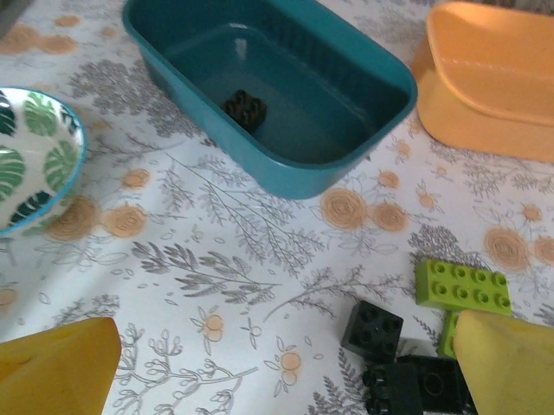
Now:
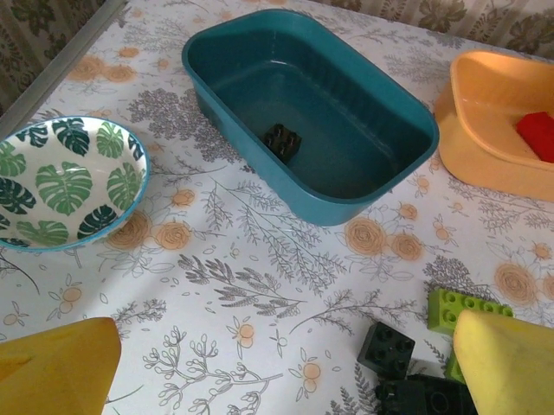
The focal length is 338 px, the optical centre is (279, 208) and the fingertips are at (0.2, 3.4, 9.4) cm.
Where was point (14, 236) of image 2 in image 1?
out of view
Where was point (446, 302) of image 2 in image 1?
[434, 273]
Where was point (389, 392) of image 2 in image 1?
[378, 377]
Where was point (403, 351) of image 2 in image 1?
[391, 331]
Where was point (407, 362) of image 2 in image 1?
[395, 343]
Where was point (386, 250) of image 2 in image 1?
[367, 222]
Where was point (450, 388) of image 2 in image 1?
[444, 368]
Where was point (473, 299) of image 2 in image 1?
[464, 268]
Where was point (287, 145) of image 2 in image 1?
[251, 113]
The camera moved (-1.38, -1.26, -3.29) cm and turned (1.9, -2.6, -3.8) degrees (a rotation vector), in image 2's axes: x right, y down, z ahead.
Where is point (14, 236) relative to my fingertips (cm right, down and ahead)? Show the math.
Match in image 1: out of view, so can't triangulate
Depth by eye ≈ 23.8 cm
Right of the camera ≈ -19.0 cm
Down from the camera ≈ 2.0 cm
From the fingertips = (right, down, depth) − fingertips = (-19.0, 2.0, 23.8) − (0.2, 3.4, 9.4) = (-19.2, -1.4, 14.4) cm
Between the fingers? no
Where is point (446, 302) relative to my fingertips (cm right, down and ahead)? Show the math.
Match in image 1: (434, 273)
Lens distortion: small
With the camera's turn undone = (434, 273) rotated by (-1.9, 2.6, 3.8) degrees = (449, 297)
Parallax in y = 297 − 302 = -5 px, too small to triangulate
Depth by eye ≈ 27.3 cm
Right of the camera ≈ 13.6 cm
Down from the camera ≈ 7.7 cm
From the fingertips = (right, down, depth) − fingertips = (13.6, 7.7, 27.3) − (0.2, 3.4, 9.4) = (13.4, 4.3, 17.9) cm
Between the fingers? no
